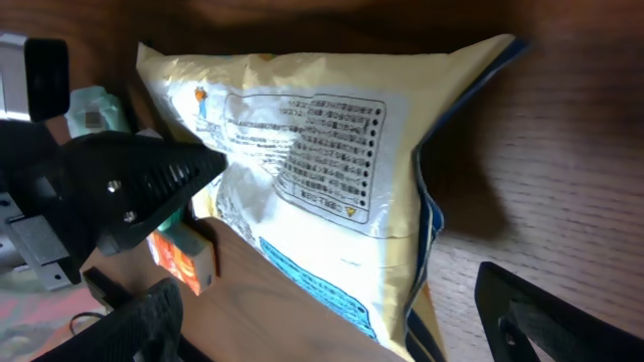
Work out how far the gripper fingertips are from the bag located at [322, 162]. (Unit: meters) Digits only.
0.041

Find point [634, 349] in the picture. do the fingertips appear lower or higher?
higher

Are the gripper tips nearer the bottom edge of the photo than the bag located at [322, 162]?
yes

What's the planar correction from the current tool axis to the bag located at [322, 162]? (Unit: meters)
right: 0.001, up: 0.033

